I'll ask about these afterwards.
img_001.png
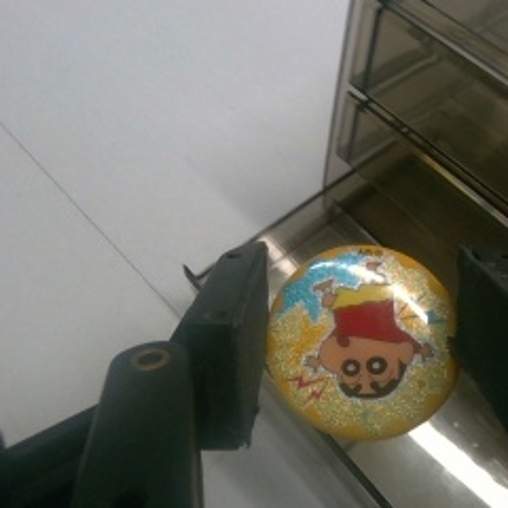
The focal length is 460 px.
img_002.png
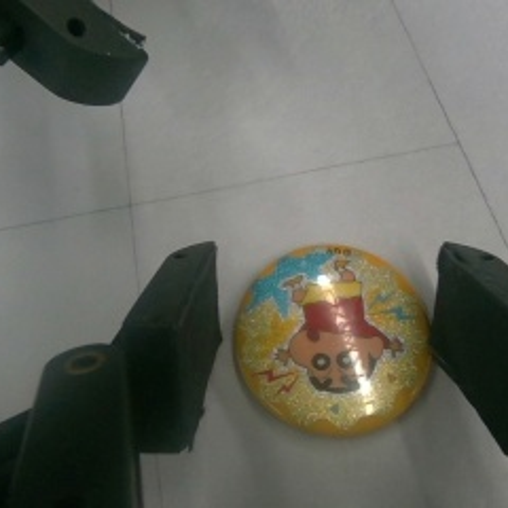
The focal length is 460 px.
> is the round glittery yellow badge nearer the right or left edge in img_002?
right
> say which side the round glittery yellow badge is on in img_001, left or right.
right
